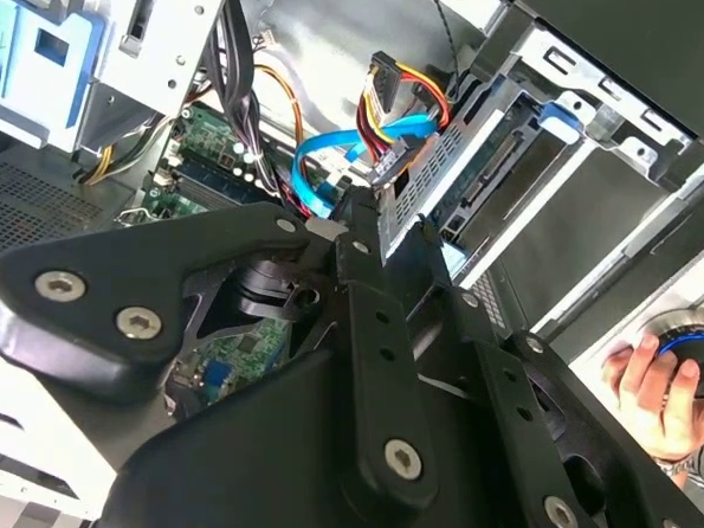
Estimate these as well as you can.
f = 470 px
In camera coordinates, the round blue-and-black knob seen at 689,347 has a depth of 16.0in.
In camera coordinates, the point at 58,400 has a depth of 2.4in.
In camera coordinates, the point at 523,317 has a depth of 11.2in.
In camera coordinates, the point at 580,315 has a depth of 8.7in.
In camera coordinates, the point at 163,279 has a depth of 3.0in.
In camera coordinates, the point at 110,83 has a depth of 7.2in.
